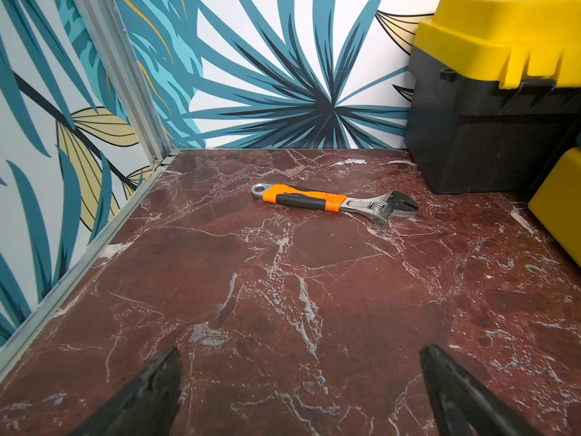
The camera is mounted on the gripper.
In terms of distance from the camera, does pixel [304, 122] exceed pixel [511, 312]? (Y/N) Y
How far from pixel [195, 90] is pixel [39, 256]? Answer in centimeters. 29.4 cm
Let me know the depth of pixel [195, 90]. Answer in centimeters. 40.6 cm
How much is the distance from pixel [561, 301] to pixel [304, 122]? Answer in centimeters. 37.6 cm
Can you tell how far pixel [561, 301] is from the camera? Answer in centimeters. 20.1 cm
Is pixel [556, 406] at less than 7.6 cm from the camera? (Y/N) N
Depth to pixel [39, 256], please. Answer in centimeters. 28.8 cm
